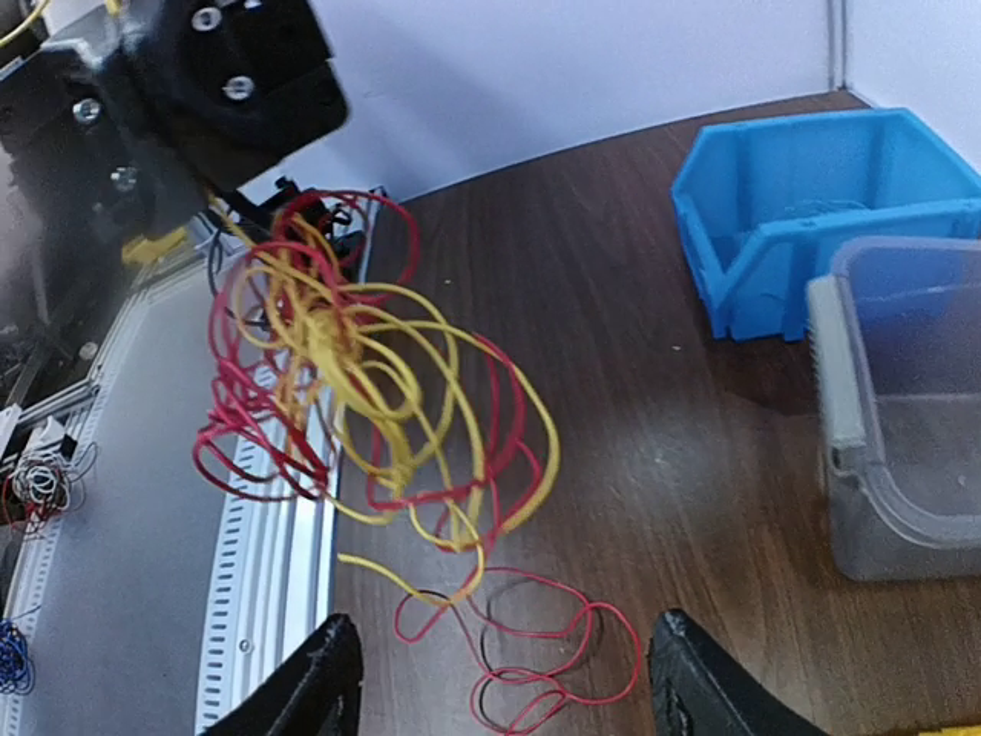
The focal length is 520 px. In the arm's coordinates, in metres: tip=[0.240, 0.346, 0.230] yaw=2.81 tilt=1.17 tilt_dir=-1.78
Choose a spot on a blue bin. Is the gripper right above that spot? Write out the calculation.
Blue bin: pixel (768, 192)
Going straight down, the gripper lands at: (612, 709)
Error right in the image ~ 0.205 m
Error up in the image ~ 0.363 m
Image right, in the arm's axes = (cos(yaw), sin(yaw)) = (cos(2.81), sin(2.81)) = (-0.946, 0.326)
Image up, in the arm's axes = (-sin(yaw), cos(yaw)) = (-0.326, -0.946)
Move = error right * image right + error up * image up = 0.205 * (-0.946, 0.326) + 0.363 * (-0.326, -0.946) = (-0.312, -0.277) m
Goal = tip + move = (0.240, 0.346) + (-0.312, -0.277) = (-0.072, 0.069) m
Length of the move = sqrt((-0.312)**2 + (-0.277)**2) = 0.417 m
Lined up (within 0.02 m)? 0.417 >= 0.02, so no
